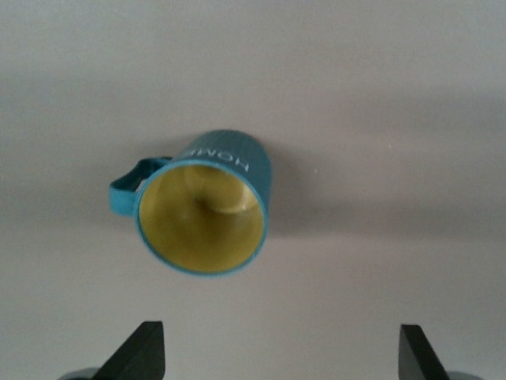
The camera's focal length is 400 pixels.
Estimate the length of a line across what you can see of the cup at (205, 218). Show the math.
Actual size ~ 8.5 cm
Endpoints: (178, 155), (229, 272)
Size in pixels = sqrt((229 - 178)**2 + (272 - 155)**2) = 128 px
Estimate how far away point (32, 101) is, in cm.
31.6
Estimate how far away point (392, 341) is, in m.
0.407
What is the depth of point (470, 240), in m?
0.367
